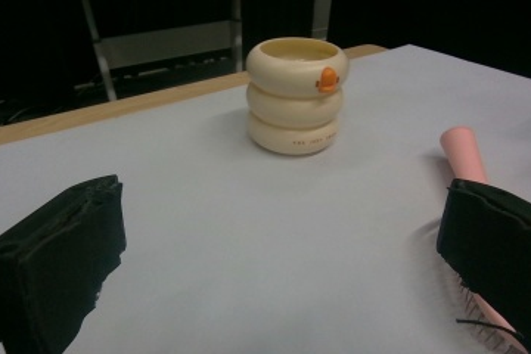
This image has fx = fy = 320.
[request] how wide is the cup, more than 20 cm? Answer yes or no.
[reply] No.
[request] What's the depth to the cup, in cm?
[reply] 29 cm.
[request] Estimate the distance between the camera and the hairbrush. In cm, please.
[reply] 29 cm.
